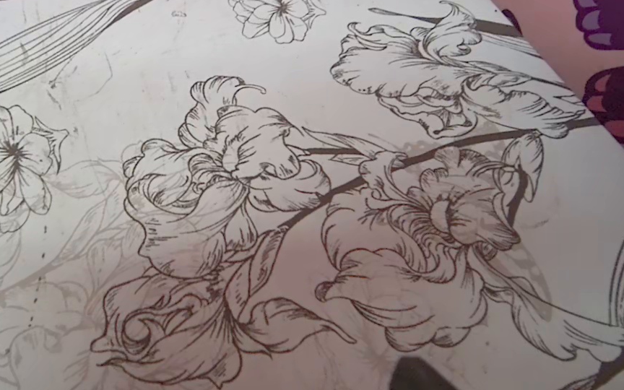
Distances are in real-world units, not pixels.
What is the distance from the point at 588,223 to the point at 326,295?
0.416 feet

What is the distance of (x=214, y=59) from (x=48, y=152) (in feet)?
0.34

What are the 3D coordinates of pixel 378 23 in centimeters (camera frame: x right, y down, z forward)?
(3.8, -9.7, 30.8)

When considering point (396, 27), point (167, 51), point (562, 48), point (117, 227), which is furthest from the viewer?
point (562, 48)

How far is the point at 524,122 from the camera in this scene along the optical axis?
291 mm

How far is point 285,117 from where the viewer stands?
249 millimetres

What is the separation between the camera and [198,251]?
0.650ft

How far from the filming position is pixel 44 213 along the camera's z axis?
0.603 ft

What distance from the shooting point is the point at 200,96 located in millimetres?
240

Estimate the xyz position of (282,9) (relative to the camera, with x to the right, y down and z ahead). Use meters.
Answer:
(-0.017, -0.105, 0.293)

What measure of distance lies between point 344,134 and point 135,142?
10.2cm

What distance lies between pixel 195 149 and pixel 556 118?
0.620 feet

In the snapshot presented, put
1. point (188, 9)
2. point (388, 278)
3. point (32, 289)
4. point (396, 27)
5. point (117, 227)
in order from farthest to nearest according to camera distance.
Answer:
point (396, 27)
point (188, 9)
point (388, 278)
point (117, 227)
point (32, 289)

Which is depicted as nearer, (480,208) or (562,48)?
(480,208)

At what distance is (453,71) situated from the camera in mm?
300

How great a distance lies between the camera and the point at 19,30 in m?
0.23

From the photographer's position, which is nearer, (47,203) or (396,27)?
(47,203)

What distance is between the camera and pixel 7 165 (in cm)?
18.9

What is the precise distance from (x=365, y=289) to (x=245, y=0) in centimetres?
17.2

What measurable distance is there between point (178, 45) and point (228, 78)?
3.5cm

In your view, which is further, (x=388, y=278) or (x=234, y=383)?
(x=388, y=278)

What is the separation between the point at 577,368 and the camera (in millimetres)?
223

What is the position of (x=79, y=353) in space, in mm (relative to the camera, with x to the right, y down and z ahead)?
(-81, 53, 164)
